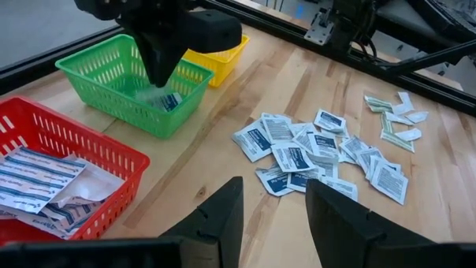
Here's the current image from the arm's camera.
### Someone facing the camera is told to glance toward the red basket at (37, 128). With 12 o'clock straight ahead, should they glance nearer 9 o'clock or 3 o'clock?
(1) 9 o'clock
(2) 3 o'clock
2

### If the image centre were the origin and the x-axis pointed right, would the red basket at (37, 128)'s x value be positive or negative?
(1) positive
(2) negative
2

